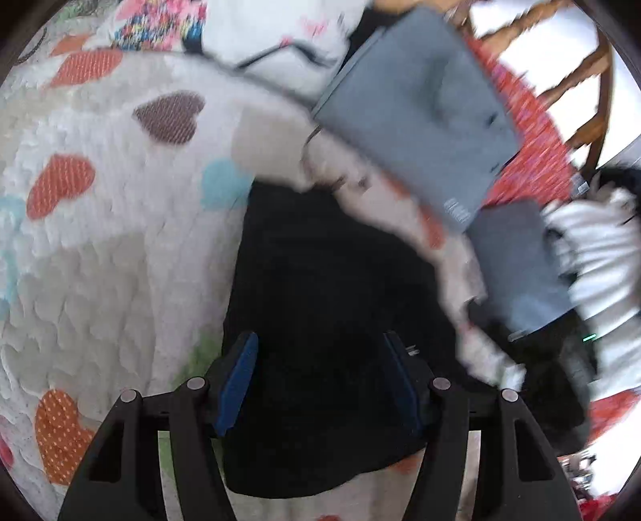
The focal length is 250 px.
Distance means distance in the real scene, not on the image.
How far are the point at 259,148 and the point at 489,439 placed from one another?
0.890ft

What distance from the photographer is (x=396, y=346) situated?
102 mm

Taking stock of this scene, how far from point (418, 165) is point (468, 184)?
13.3 centimetres

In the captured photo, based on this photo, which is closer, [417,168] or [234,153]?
[234,153]

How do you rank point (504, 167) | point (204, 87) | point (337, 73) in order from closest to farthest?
1. point (204, 87)
2. point (337, 73)
3. point (504, 167)

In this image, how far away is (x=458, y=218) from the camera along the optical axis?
42.2 centimetres

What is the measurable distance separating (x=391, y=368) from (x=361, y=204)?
217 millimetres

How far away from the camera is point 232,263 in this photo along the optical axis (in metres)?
0.165

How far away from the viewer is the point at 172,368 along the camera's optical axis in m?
0.113

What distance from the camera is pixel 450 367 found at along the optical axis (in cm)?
16.8

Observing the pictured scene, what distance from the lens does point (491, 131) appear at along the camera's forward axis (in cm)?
32.0

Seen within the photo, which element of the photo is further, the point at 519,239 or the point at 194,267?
the point at 519,239

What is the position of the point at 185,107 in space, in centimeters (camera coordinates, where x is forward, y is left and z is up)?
(17.9, 13.2, 16.1)

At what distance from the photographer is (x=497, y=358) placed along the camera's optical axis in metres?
0.420

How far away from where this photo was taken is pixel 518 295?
41.5 centimetres

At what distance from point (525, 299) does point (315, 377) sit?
1.782ft

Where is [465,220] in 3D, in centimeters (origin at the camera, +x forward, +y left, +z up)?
(43.0, -29.7, 10.0)
